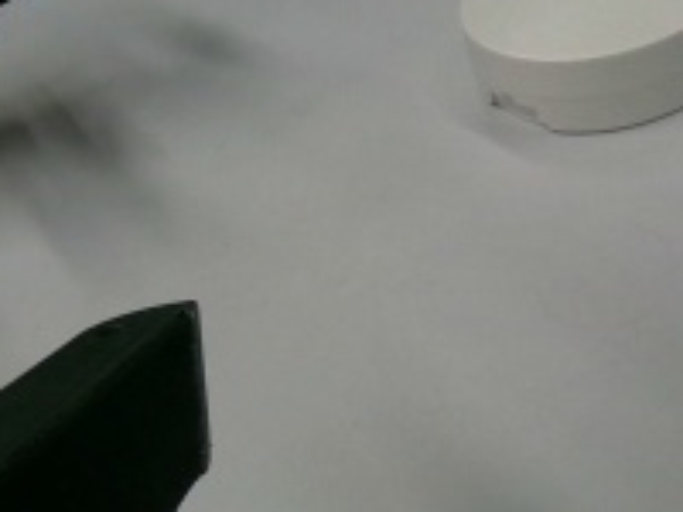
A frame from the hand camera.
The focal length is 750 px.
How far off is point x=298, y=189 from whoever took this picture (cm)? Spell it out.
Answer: twenty-eight centimetres
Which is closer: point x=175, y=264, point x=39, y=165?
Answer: point x=175, y=264
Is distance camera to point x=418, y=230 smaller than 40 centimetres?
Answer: yes
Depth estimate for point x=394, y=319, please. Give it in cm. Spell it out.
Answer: twenty-two centimetres
